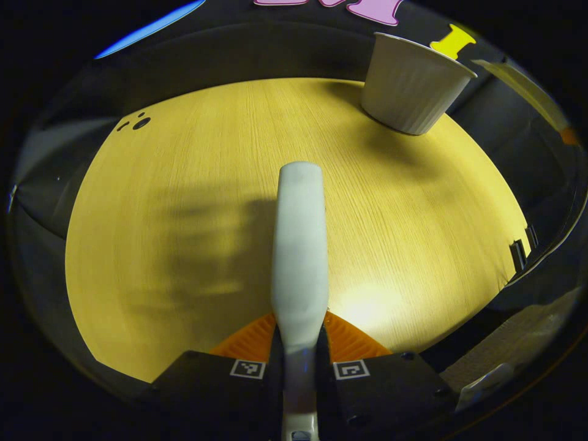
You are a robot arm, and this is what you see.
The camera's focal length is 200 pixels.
Of the broom at (300, 245) and the wood-grain desktop at (199, 159), the camera is closer to the broom.
Measured point to point, the wood-grain desktop at (199, 159) and pixel (240, 97) are 229 mm apart.
Seen from the camera, pixel (292, 309) lies at a depth of 101 mm.
Pixel (450, 247) sits 216 mm from the camera.
The picture puts pixel (435, 162) at a depth of 291 mm.
In camera coordinates, pixel (284, 242) has a depth of 119 mm.
